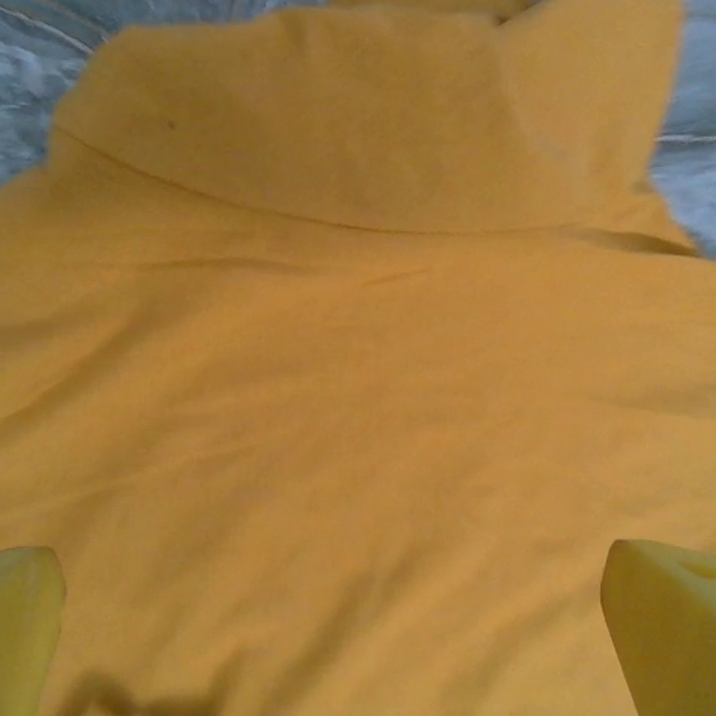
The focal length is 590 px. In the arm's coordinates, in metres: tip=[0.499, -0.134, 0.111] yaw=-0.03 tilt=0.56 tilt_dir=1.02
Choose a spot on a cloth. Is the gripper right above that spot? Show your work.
Cloth: pixel (341, 332)
Where the gripper would land: (245, 486)
Error right in the picture ≈ 0.030 m
Error up in the picture ≈ 0.045 m
Picture right, in the arm's axes = (cos(yaw), sin(yaw)) = (cos(-0.03), sin(-0.03)) = (1.000, -0.030)
Picture up, in the arm's axes = (-sin(yaw), cos(yaw)) = (0.030, 1.000)
Move = error right × picture right + error up × picture up = 0.030 × (1.000, -0.030) + 0.045 × (0.030, 1.000) = (0.031, 0.044) m
Goal = tip + move = (0.499, -0.134) + (0.031, 0.044) = (0.530, -0.090) m
Length of the move = √(0.031² + 0.044²) = 0.054 m
Lined up (within 0.02 m)? 0.054 ≥ 0.02, so no
